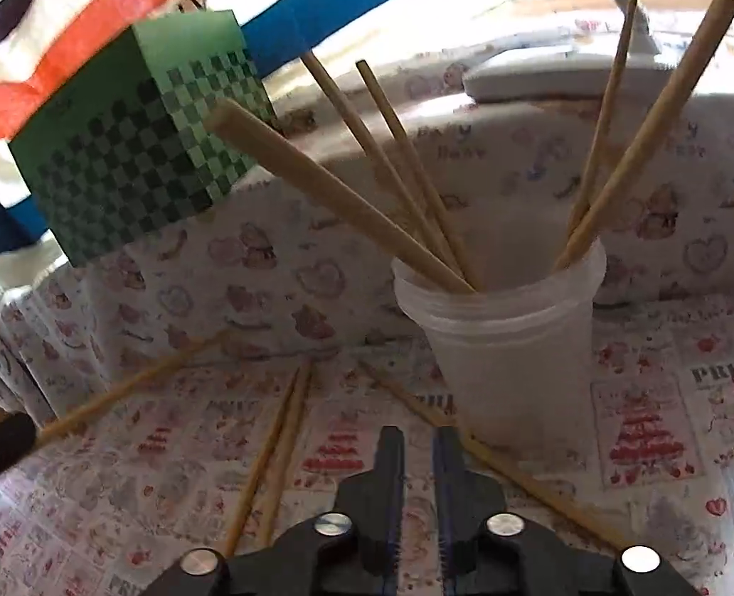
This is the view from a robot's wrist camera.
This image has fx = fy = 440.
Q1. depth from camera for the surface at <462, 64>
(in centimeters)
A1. 30cm

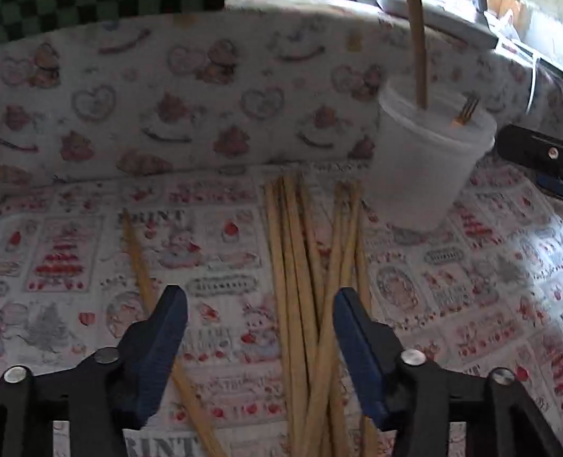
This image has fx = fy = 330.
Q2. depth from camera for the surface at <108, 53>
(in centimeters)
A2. 18cm

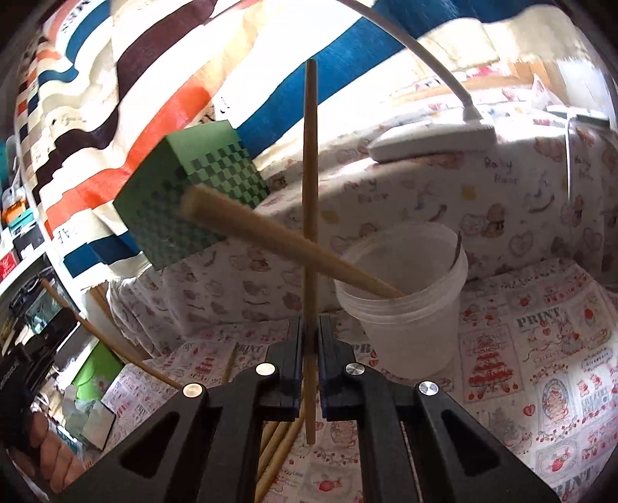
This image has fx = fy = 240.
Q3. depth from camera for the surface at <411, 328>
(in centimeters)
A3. 13cm

